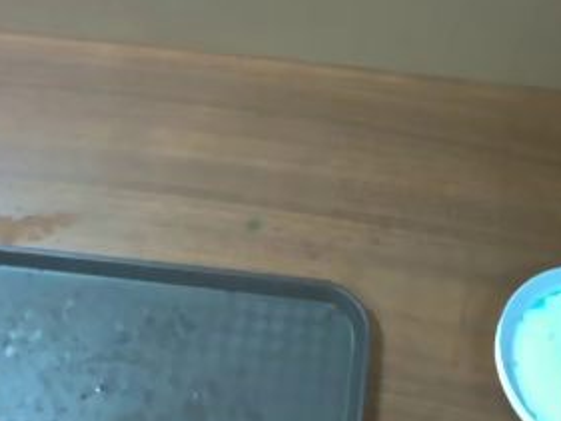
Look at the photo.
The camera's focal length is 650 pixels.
pixel [382, 124] range from camera (centimeters):
73.0
depth reading for pixel [386, 320] (centimeters):
57.7
camera depth of pixel [468, 152] (centimeters):
69.9
